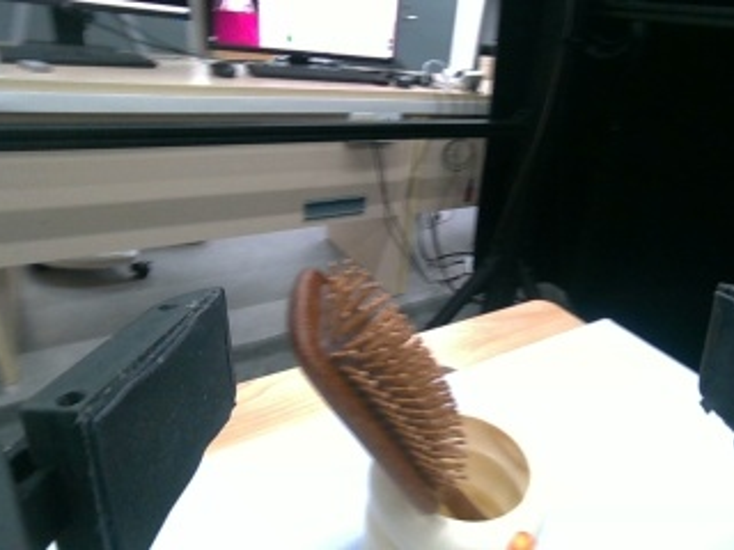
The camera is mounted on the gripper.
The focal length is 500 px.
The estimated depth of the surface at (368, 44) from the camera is 1.682 metres.
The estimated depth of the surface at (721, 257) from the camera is 1.146 metres.
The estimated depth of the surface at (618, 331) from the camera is 0.590 metres.
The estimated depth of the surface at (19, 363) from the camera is 1.414 metres.
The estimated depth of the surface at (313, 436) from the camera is 0.420 metres.
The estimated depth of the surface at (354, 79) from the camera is 1.530 metres.
